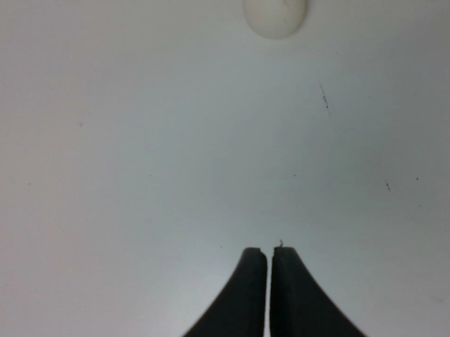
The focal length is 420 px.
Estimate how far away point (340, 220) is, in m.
0.274
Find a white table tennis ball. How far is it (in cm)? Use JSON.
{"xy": [274, 17], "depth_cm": 26.5}
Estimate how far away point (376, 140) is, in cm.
27.9
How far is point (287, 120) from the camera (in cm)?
28.4
